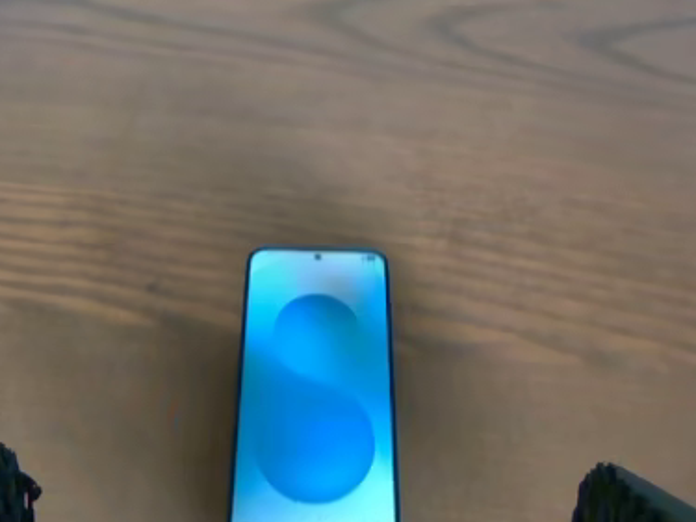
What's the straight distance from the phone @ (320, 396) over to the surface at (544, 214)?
Around 6.9 inches, point to point.
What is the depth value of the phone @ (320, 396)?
The phone @ (320, 396) sits about 11.1 inches away.
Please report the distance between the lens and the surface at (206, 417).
11.0 inches, roughly.
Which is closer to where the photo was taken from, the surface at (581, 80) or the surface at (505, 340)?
Going with the surface at (505, 340).
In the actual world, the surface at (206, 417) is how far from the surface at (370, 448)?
Approximately 3.1 inches.
